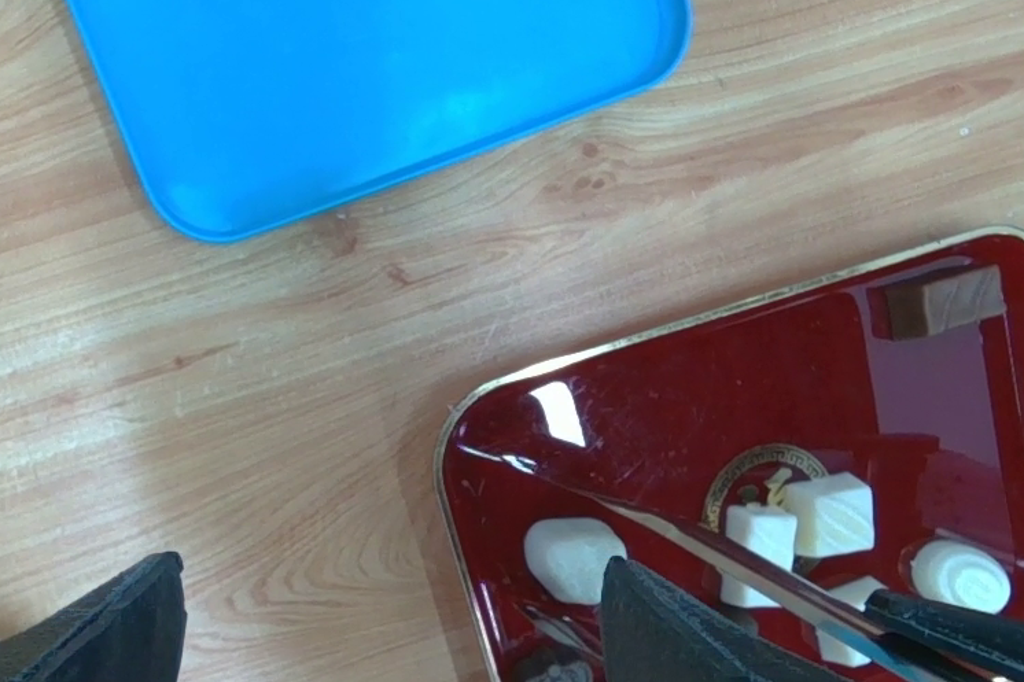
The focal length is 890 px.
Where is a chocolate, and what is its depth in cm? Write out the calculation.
Pixel: (935, 303)
Edge pixels: (886, 315), (1000, 286)
Size in the image = sqrt((1000 - 886)**2 + (315 - 286)**2) = 118 px
Actual size ~ 3.9 cm
Distance from the camera = focal length * actual size / size in the image = 890 * 3.9 / 118 = 29.4 cm
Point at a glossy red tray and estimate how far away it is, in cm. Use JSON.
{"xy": [940, 413], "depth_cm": 33.4}
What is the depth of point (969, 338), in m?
0.33
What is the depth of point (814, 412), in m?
0.33
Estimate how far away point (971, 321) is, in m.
0.31
